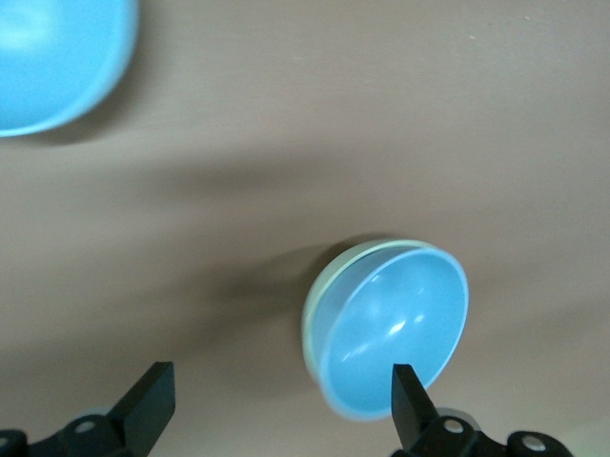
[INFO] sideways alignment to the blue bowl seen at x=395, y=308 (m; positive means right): 0.09
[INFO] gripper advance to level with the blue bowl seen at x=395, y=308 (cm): 16
